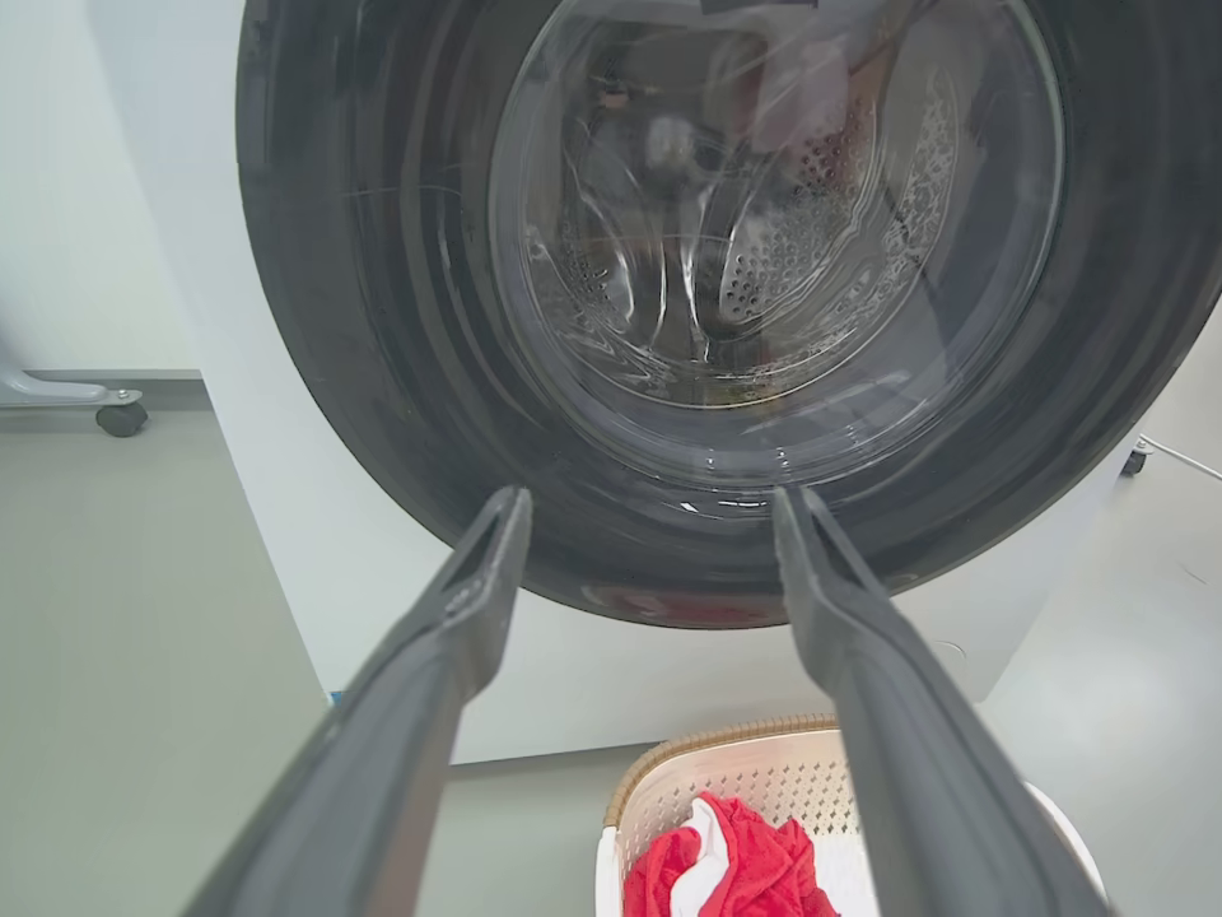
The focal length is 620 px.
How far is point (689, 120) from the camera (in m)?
0.308
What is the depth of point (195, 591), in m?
0.700
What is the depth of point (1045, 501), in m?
0.401
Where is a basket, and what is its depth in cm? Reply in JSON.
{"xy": [749, 778], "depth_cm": 47.5}
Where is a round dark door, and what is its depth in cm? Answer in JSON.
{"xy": [341, 320], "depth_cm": 28.4}
